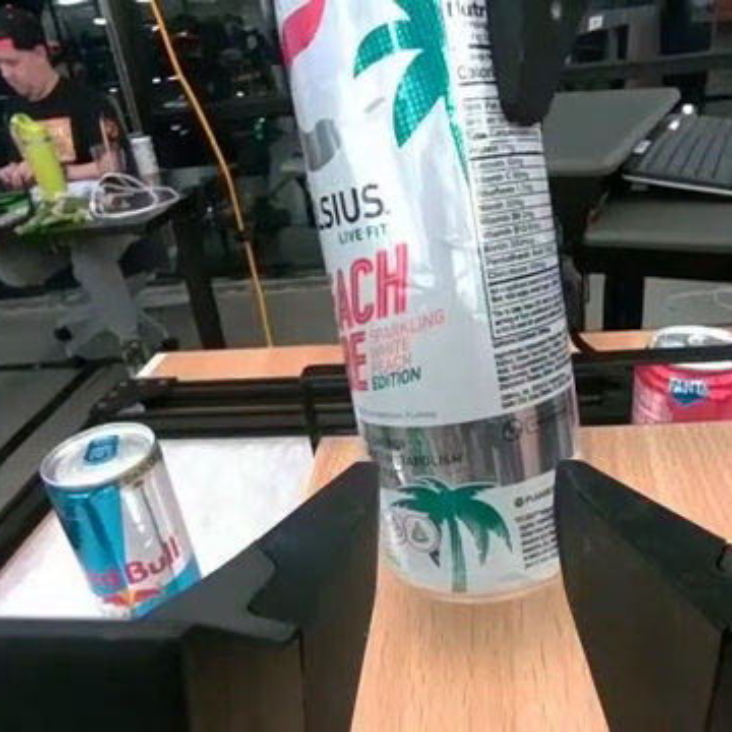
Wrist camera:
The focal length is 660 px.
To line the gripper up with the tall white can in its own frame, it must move 0.02 m up.
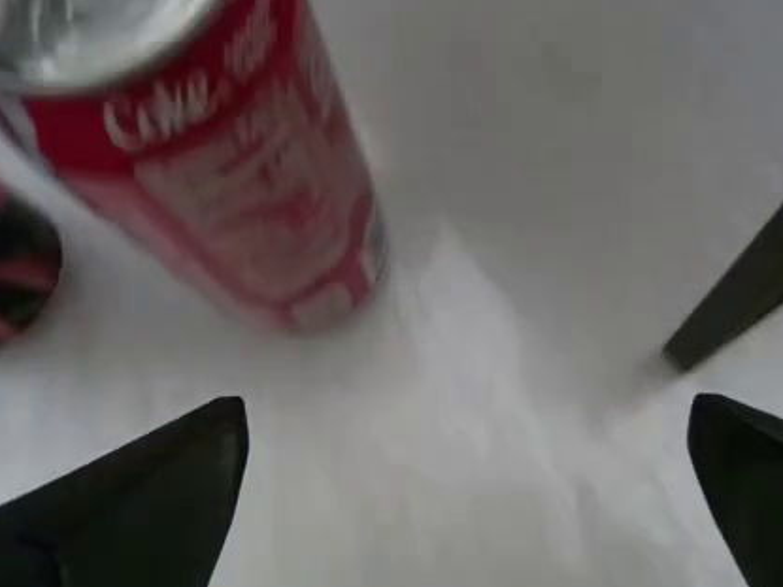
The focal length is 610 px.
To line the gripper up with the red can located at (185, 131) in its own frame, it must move 0.05 m up.
